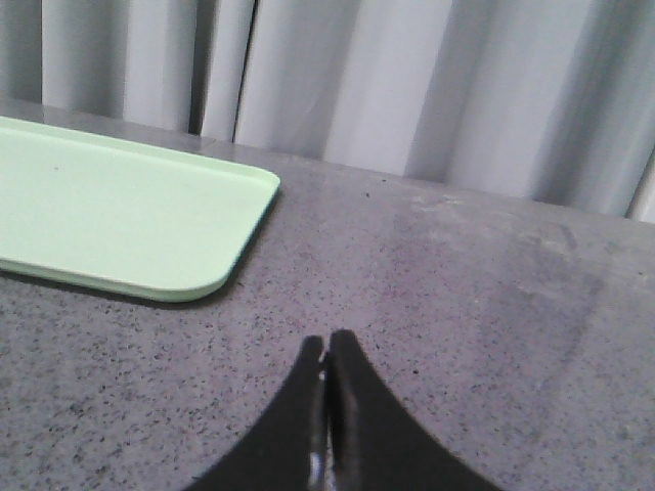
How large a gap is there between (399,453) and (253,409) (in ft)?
0.577

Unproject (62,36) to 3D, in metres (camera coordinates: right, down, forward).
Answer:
(-0.333, -0.251, 0.647)

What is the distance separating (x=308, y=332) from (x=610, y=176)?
53.2cm

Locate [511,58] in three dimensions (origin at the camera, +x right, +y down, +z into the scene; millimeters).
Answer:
(223, -208, 605)

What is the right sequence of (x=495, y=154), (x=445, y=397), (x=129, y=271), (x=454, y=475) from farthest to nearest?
1. (x=495, y=154)
2. (x=129, y=271)
3. (x=445, y=397)
4. (x=454, y=475)

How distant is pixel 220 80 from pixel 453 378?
509mm

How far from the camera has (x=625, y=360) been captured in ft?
1.075

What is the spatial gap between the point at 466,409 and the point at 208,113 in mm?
534

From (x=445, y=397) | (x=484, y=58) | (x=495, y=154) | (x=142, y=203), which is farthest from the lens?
(x=495, y=154)

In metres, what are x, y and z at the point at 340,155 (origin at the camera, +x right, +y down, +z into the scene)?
(0.022, -0.105, 0.684)

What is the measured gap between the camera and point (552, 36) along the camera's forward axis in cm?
58.7

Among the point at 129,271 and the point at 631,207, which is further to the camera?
the point at 631,207

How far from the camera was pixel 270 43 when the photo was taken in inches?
24.59

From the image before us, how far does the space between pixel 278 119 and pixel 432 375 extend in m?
0.471

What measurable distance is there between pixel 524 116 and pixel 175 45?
44.7cm

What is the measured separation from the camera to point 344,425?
0.077 meters

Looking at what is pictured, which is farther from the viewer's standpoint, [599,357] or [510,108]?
[510,108]

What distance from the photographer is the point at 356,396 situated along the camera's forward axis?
0.084 metres

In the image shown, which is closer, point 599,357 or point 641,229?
point 599,357

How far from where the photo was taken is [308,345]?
0.104 m

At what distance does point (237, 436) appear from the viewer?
0.215 metres

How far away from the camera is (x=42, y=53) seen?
65.1cm

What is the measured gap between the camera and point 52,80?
0.666 m
